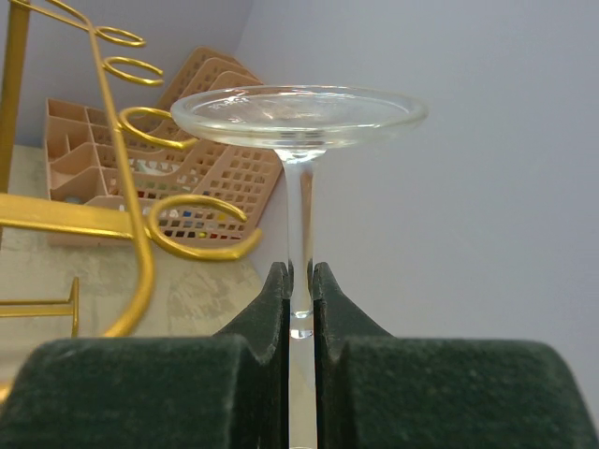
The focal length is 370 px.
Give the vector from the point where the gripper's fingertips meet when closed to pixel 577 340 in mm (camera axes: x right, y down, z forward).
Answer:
(230, 77, 155)

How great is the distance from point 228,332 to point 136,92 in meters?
0.81

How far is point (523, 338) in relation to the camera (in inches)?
13.24

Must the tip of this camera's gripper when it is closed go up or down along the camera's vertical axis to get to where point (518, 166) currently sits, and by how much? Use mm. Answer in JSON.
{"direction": "up", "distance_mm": 77}

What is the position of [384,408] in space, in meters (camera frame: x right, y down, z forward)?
(0.007, 0.015, 0.031)

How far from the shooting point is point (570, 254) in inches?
12.37

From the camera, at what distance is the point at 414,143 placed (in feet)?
1.46

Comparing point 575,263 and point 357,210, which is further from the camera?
point 357,210

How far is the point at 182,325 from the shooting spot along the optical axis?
499 mm

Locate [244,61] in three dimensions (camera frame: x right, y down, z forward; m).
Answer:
(-0.130, -0.358, 0.778)

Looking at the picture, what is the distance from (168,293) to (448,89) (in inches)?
18.07

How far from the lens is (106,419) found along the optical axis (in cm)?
3.1

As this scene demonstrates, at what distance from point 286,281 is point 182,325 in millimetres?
428

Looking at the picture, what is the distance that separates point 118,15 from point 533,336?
808 millimetres

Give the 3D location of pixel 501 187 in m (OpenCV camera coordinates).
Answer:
(0.195, -0.042, 0.363)

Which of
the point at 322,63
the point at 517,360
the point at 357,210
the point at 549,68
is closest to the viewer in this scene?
the point at 517,360

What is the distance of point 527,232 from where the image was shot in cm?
34.2

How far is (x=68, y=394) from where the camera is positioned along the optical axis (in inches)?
1.26

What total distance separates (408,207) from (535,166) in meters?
0.14

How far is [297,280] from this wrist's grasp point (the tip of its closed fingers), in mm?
26

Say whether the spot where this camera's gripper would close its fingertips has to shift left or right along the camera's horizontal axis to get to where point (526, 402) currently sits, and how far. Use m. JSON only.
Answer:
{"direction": "right", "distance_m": 0.020}

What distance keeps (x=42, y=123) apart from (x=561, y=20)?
834mm

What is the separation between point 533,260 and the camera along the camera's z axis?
336 millimetres

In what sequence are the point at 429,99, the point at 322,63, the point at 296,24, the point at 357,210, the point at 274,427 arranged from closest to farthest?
the point at 274,427 → the point at 429,99 → the point at 357,210 → the point at 322,63 → the point at 296,24

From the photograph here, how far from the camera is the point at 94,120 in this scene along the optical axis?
73.7cm

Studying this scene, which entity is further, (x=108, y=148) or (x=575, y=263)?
(x=108, y=148)
